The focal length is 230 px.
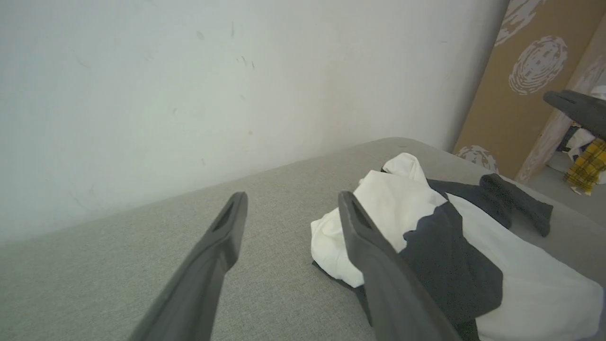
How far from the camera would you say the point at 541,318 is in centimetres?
20.3

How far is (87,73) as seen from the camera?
38.6 cm

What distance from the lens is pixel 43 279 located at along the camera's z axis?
0.27m

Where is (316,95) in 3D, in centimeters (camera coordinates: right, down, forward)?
(4.3, -18.2, 61.3)

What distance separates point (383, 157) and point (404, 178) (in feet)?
0.80

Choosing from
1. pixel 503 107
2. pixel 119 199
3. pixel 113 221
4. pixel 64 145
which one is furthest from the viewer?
pixel 503 107

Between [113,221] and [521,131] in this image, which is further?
[521,131]

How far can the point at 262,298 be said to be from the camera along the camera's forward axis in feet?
0.81

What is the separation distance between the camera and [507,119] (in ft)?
2.73

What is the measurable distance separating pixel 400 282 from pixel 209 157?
561 millimetres

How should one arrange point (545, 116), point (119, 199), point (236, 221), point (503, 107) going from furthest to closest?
point (503, 107), point (545, 116), point (119, 199), point (236, 221)

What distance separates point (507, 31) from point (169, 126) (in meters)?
1.11

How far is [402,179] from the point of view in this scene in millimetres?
301

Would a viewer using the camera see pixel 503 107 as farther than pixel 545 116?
Yes

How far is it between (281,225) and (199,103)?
0.33 m

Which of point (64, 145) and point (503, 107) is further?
point (503, 107)

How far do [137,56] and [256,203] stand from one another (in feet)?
1.11

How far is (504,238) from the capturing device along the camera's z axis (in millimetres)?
287

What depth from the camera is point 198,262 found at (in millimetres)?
68

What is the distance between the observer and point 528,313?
208 mm

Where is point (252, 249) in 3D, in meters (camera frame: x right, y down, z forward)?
(-0.061, 0.108, 0.299)

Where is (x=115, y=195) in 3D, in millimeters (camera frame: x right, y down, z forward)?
(-407, 67, 506)

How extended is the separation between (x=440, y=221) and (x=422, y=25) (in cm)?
65.0
